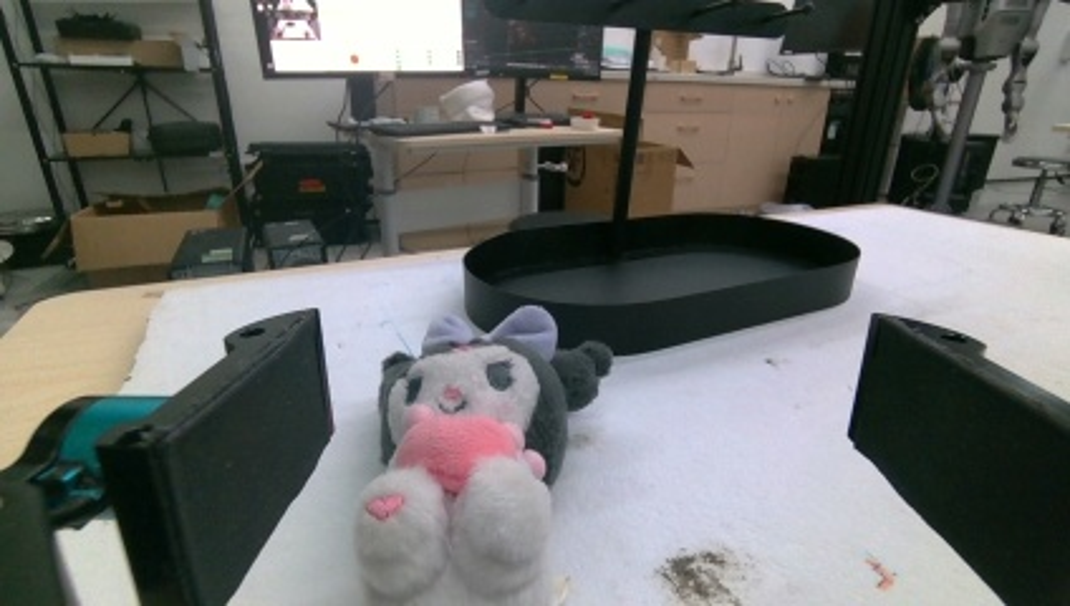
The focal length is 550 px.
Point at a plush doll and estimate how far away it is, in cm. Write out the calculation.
Location: (480, 397)
Endpoints: (381, 442), (557, 472)
Apparent size = √((557 - 381)² + (472 - 442)²) = 179 px
Physical size ≈ 5.7 cm
Distance = focal length × physical size / apparent size = 550 × 5.7 / 179 = 17.5 cm
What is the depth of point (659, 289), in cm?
38.9
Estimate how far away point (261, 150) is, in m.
2.40
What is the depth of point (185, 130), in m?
2.37
